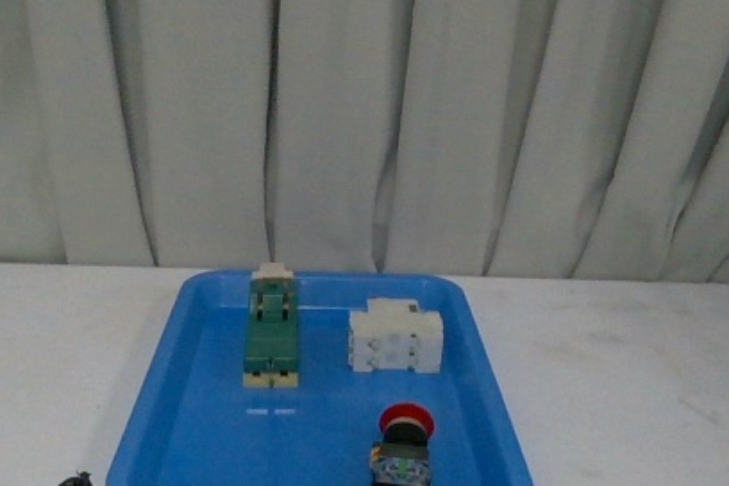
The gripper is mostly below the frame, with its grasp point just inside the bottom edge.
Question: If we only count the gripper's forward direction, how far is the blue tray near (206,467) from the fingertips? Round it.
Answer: approximately 30 cm

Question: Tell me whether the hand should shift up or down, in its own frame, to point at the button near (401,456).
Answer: down

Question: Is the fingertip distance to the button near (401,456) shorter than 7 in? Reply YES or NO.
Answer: NO

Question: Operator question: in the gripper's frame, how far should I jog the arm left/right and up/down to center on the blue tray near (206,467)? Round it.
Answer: left by 8 cm and down by 26 cm

